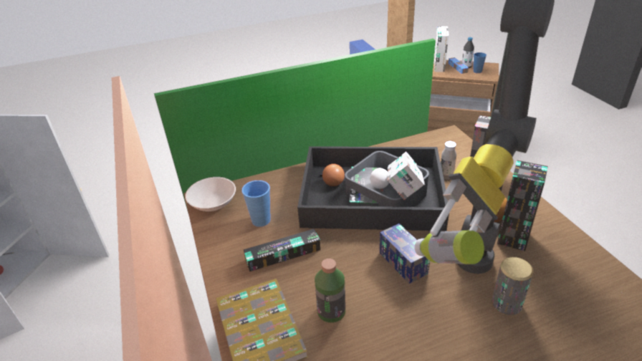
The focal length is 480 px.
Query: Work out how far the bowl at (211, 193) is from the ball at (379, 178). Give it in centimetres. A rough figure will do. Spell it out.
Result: Fifty-two centimetres
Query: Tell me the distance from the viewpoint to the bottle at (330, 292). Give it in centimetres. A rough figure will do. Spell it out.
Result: One hundred one centimetres
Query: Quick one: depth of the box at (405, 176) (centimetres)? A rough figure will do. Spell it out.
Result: One hundred twenty-seven centimetres
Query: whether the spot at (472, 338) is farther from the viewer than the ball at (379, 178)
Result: No
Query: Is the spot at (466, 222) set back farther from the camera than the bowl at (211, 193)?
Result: No
